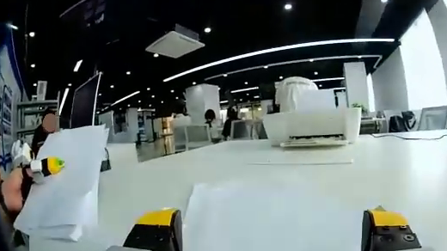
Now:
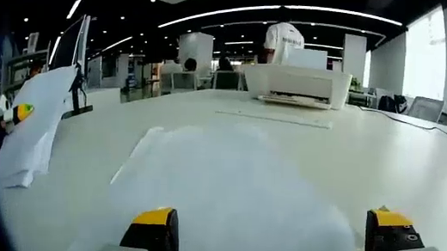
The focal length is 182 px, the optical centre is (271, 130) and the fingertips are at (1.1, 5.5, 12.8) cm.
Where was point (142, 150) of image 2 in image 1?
[196, 207]
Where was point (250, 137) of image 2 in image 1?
[286, 183]
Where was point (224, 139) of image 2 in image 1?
[268, 188]
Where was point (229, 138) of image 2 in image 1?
[272, 187]
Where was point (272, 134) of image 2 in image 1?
[306, 177]
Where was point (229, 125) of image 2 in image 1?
[264, 175]
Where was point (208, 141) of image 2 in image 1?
[255, 192]
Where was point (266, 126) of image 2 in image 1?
[297, 171]
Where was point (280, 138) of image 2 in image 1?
[312, 180]
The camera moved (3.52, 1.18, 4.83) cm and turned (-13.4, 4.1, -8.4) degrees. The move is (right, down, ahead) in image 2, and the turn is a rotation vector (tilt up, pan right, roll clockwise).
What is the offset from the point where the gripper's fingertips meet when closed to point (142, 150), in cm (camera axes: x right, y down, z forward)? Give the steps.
Same point in image 1: (196, 207)
Lens distortion: too large to triangulate
Depth by eye ≈ 20.1 cm
Right of the camera ≈ -17.6 cm
Down from the camera ≈ 2.7 cm
Offset = (right, down, depth) − fingertips = (-17.6, 2.7, 20.1) − (1.1, 5.5, 12.8) = (-18.7, -2.8, 7.3) cm
Between the fingers? no
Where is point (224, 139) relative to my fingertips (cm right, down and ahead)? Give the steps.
Same point in image 1: (268, 188)
Lens distortion: small
Without the rotation = (268, 188) rotated by (13.4, -4.1, 8.4) degrees = (250, 142)
Disparity in x = 250 − 224 = 26 px
Pixels from centre = 250 − 271 = -21 px
Depth = (focal length × move right − pixels from centre × move ahead) ÷ disparity = (182 × 3.52 − (-21) × 4.83) ÷ 26 = (640.64 − (-101.43)) ÷ 26 = 742.07 ÷ 26 = 28.5 cm
Right of the camera = (x − centre x) × depth ÷ focal length = (224 − 271) × 28.5 ÷ 182 = -7.4 cm
Down from the camera = (y − centre y) × depth ÷ focal length = (139 − 130) × 28.5 ÷ 182 = 1.4 cm
Offset = (right, down, depth) − fingertips = (-7.4, 1.4, 28.5) − (1.1, 5.5, 12.8) = (-8.5, -4.1, 15.7) cm
Between the fingers? no
